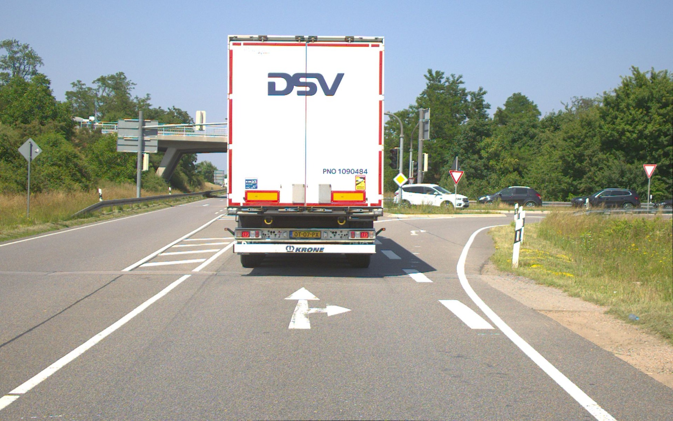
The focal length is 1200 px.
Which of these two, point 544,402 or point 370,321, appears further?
point 370,321

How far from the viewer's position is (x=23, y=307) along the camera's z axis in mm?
14749

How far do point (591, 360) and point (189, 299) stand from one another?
6641mm

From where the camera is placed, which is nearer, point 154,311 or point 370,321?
point 370,321

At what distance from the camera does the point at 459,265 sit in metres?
23.7

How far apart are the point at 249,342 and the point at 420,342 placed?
5.50ft

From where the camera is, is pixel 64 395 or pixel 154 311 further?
pixel 154 311

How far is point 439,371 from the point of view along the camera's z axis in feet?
32.9

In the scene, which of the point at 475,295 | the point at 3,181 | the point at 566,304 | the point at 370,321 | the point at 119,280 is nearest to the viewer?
the point at 370,321

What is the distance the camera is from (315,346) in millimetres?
11453

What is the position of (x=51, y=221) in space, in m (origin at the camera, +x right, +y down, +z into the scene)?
(-9.71, 0.52, 41.16)

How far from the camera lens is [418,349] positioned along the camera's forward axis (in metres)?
11.0

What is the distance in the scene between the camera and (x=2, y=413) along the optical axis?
7964 mm

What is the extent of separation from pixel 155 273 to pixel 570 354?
10.4 meters

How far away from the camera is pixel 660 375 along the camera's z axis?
10369 mm

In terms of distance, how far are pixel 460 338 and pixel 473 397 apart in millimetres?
3277

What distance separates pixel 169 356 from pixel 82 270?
10.7 meters

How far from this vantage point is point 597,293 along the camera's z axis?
55.1 feet

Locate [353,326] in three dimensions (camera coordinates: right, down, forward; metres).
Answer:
(0.21, 1.30, 13.11)

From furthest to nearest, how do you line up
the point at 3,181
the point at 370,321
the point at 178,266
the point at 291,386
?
the point at 3,181, the point at 178,266, the point at 370,321, the point at 291,386

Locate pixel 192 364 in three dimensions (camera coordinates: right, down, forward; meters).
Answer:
(-1.21, 1.34, 10.26)

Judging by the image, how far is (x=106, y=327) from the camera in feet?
41.9

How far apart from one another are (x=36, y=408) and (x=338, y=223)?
13496 millimetres
